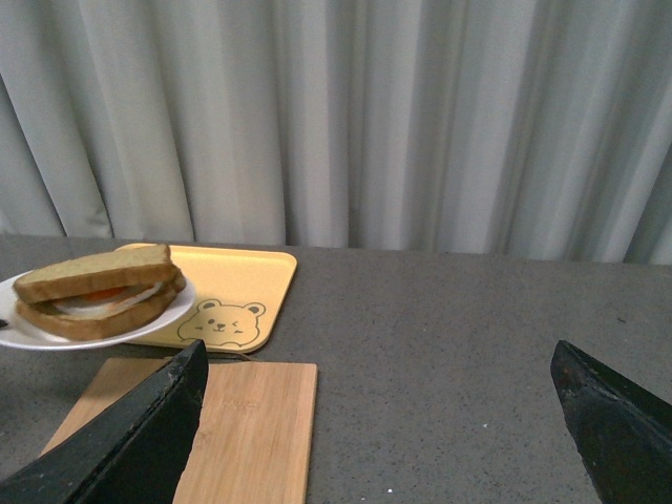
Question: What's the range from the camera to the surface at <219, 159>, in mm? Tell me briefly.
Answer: Seen from the camera, the surface at <219, 159> lies at a depth of 652 mm.

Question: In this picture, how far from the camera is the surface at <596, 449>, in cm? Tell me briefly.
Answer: The z-distance from the camera to the surface at <596, 449> is 8.5 cm.

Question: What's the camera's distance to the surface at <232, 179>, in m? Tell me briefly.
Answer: The camera is separated from the surface at <232, 179> by 0.665 m.

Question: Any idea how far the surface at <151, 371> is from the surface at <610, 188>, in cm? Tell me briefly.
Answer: From the surface at <151, 371> to the surface at <610, 188> it is 70.8 cm.

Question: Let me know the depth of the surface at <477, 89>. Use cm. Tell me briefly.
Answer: Relative to the camera, the surface at <477, 89> sits at a depth of 60.5 cm.

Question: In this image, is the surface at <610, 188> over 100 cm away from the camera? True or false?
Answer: False.

